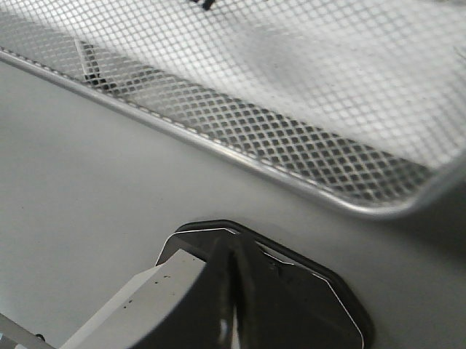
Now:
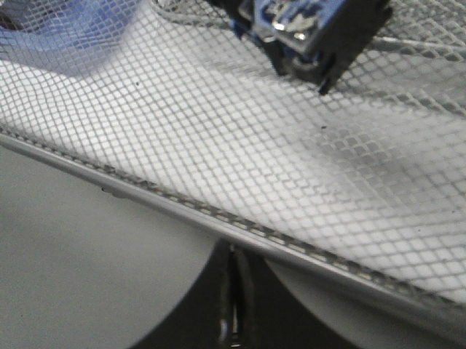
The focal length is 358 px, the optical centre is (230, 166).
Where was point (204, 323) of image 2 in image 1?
on the gripper
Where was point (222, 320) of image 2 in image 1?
on the gripper
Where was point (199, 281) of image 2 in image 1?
on the gripper
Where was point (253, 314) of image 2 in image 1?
on the gripper
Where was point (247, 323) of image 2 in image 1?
on the gripper
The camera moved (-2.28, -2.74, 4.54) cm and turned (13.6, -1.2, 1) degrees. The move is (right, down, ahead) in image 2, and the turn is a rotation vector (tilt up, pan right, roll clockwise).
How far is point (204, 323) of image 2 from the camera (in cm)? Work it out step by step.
In image 1: it moves with the camera, so can't triangulate
Estimated depth ≈ 6.8 cm
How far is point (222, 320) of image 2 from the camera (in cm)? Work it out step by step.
In image 1: it moves with the camera, so can't triangulate
Estimated depth ≈ 6.9 cm
